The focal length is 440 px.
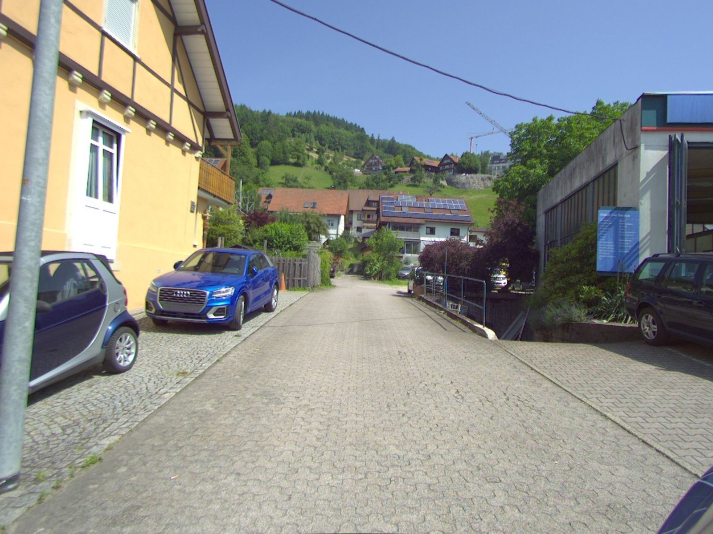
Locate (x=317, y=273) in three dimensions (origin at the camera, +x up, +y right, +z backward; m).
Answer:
(-0.35, -2.04, -23.45)

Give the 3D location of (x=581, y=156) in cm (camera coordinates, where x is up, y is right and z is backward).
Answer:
(352, 745, -1461)

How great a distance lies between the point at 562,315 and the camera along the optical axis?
34.4ft

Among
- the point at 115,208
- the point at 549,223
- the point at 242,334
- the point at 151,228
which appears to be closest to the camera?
the point at 242,334

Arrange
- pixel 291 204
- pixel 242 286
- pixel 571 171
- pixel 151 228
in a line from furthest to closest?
1. pixel 291 204
2. pixel 571 171
3. pixel 151 228
4. pixel 242 286

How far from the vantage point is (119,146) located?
30.6ft

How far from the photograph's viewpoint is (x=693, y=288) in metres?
6.58

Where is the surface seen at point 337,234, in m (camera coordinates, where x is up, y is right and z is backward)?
(5.32, -3.20, -75.37)

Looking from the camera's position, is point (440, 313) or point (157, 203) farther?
point (440, 313)

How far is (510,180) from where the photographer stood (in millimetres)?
45621

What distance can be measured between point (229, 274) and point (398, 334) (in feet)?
11.7

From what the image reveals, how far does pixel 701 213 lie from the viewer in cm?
1926

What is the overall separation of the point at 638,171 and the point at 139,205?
1185cm

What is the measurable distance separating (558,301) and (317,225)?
57.4 metres

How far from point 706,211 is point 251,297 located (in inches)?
800

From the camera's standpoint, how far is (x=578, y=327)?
9967 millimetres

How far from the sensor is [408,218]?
69932 mm

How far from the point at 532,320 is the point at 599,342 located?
2.55 m

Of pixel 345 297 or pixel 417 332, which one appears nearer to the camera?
pixel 417 332

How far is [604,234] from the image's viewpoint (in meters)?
10.4

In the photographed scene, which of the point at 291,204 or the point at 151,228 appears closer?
the point at 151,228

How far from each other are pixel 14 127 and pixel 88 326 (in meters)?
4.17

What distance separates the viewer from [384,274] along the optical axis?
41.1m
